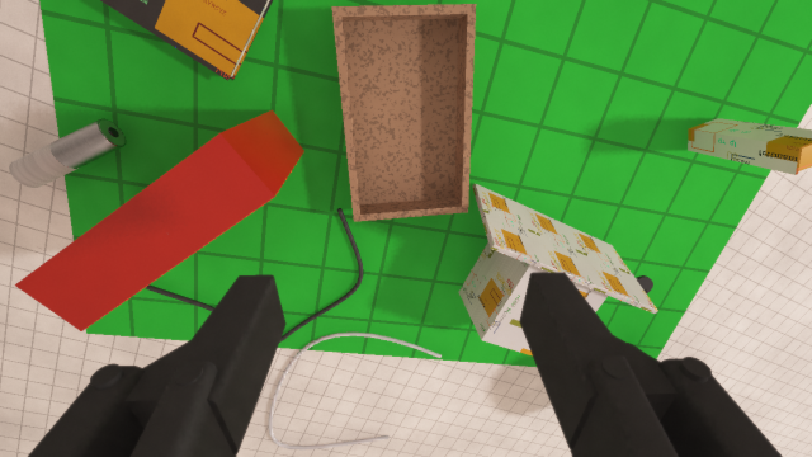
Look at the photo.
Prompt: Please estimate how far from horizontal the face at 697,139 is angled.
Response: Approx. 90 deg

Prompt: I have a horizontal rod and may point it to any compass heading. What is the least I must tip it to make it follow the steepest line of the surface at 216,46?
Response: Approx. 0 deg

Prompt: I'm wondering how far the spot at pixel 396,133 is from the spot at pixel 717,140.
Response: Approx. 0.264 meters

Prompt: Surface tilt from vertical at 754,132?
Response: Approx. 0 deg

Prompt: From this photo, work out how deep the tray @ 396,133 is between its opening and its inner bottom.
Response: Approx. 0.023 meters

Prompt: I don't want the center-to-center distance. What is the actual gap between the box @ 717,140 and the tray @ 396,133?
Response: Approx. 0.207 meters

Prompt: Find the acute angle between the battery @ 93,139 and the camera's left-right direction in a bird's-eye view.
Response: Approx. 23 deg

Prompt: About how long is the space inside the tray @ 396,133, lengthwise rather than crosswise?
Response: Approx. 0.134 meters

